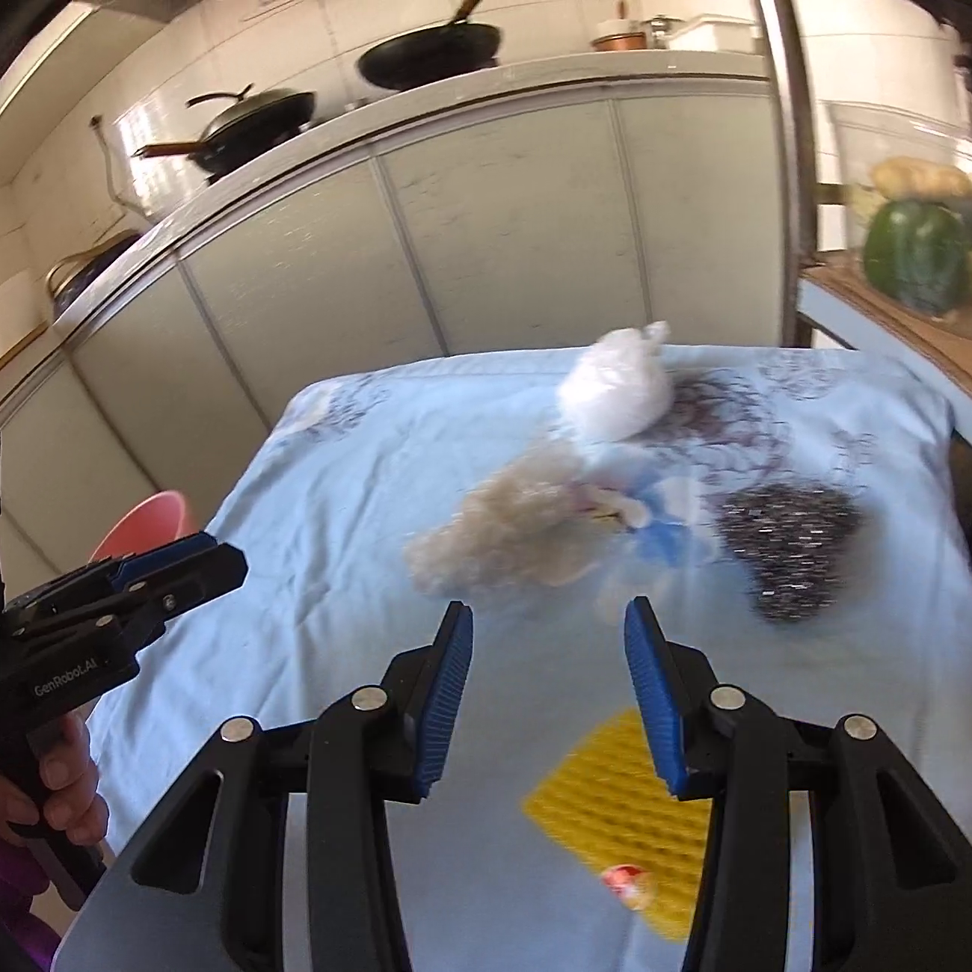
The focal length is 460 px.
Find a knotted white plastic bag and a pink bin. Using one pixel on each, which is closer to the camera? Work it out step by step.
Knotted white plastic bag: pixel (618, 389), depth: about 23.6 cm
Pink bin: pixel (161, 517), depth: about 37.2 cm
Compare the depths: 23.6 < 37.2
Closer to the camera: knotted white plastic bag
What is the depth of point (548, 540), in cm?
23.3
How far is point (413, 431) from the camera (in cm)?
32.9
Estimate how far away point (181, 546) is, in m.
0.17
